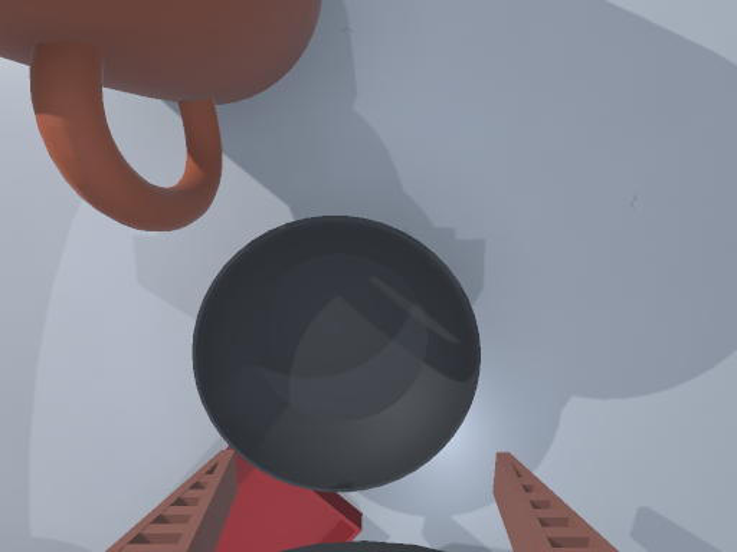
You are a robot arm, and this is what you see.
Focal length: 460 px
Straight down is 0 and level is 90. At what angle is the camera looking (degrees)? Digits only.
9
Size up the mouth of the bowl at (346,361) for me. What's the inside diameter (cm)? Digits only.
8.6
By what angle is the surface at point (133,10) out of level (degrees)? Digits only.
89
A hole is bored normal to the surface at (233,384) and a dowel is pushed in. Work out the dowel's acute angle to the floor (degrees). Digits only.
35
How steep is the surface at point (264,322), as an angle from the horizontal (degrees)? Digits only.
1
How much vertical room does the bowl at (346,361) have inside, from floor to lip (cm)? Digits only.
2.2
